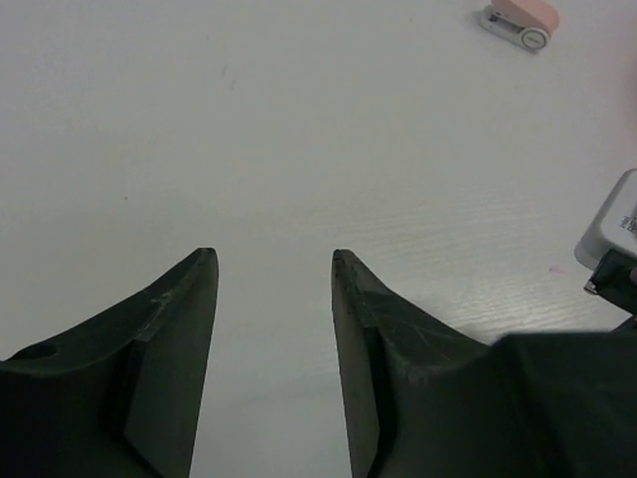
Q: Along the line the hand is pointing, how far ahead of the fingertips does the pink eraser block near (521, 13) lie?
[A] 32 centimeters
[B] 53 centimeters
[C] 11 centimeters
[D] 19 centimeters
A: A
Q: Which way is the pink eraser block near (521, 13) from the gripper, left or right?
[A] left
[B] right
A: B
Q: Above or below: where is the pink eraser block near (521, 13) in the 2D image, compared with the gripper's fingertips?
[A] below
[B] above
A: B
